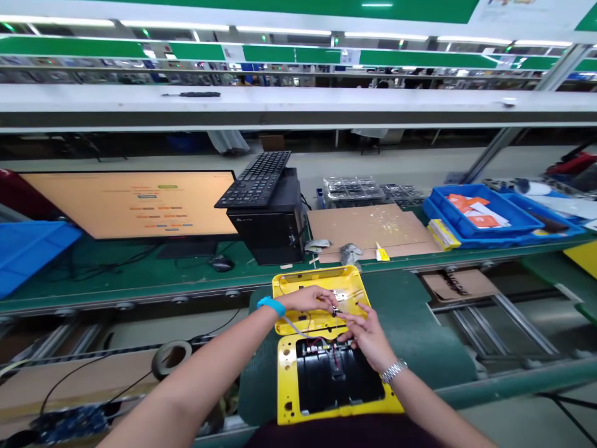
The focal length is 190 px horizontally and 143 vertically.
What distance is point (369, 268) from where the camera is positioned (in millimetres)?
707

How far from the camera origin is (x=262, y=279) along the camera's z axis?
2.357 ft

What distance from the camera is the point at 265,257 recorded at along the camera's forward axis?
0.719m

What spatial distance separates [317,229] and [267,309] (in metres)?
0.539

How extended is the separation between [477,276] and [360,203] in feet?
3.214

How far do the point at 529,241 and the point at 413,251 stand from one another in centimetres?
50.2

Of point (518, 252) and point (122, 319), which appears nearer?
point (518, 252)

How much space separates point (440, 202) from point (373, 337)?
78.9 centimetres

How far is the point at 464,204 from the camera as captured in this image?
79.2 cm

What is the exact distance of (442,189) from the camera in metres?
0.812

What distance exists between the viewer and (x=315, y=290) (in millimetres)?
467

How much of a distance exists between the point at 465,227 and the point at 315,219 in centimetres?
62.3

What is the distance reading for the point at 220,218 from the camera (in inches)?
28.28

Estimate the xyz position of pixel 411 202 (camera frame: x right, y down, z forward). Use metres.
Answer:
(0.928, -0.229, 1.486)

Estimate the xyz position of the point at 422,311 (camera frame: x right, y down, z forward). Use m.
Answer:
(0.405, 0.378, 0.579)

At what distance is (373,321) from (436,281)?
666 millimetres

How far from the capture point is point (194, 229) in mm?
772

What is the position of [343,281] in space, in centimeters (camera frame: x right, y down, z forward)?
(15.4, 25.7, 64.2)

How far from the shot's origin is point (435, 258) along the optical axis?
72.4cm
